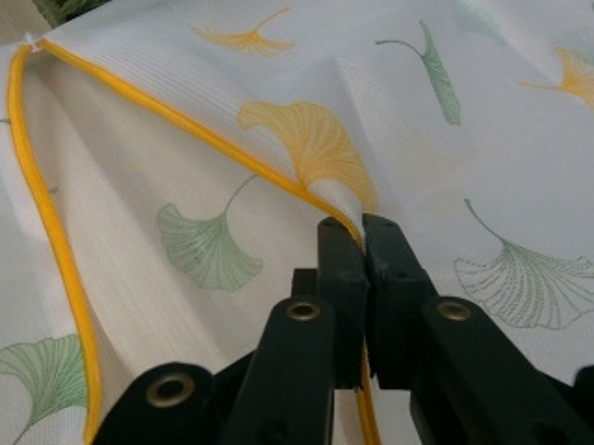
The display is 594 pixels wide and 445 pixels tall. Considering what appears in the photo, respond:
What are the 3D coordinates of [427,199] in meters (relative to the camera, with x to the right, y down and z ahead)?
(0.067, -0.012, 0.203)

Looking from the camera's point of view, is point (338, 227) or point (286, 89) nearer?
point (338, 227)

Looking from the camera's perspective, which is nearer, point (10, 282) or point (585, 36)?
point (10, 282)

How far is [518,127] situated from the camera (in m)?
0.228

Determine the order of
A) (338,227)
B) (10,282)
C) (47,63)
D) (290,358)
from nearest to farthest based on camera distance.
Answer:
(290,358) < (338,227) < (10,282) < (47,63)

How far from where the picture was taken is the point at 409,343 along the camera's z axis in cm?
8.2

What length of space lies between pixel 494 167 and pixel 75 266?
213 millimetres

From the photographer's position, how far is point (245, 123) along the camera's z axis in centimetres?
18.4

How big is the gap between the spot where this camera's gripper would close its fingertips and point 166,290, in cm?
9.7

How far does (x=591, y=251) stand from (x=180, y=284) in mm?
201

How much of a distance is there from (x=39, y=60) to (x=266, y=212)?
0.148 meters

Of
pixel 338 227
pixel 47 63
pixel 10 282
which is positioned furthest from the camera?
pixel 47 63

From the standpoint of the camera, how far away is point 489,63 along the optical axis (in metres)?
0.247

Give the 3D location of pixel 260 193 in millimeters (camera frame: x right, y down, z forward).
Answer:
(-17, -14, 194)

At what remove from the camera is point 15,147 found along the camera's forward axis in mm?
195

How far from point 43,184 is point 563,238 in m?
0.255

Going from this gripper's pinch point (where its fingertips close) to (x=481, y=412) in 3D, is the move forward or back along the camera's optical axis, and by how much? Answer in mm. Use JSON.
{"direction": "back", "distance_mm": 60}

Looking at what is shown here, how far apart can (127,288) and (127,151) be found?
0.226 feet

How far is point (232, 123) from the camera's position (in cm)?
18.5

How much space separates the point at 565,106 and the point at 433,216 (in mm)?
122

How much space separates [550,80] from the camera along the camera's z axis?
244 mm

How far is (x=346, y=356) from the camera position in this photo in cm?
8.4

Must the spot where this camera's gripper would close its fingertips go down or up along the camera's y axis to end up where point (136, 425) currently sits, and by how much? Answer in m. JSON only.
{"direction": "down", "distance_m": 0.019}

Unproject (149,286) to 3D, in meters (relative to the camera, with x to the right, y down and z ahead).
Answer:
(-0.063, 0.027, 0.176)

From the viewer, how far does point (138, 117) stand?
20.4 centimetres

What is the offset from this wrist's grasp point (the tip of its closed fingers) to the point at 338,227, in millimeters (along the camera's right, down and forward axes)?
(-1, -7, 18)
